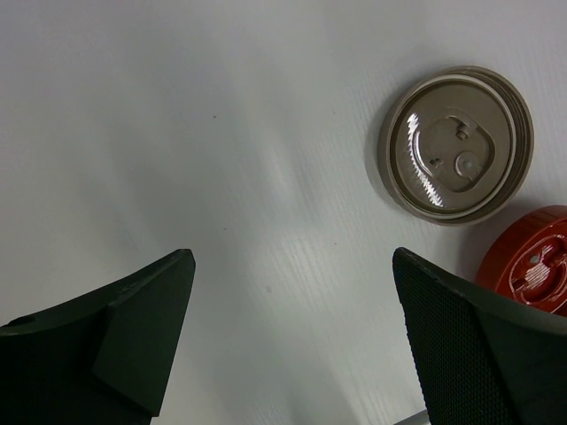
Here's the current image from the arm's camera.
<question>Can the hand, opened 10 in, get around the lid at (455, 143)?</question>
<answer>Yes</answer>
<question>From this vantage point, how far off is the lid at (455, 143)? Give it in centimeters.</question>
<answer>26.1 cm, roughly.</answer>
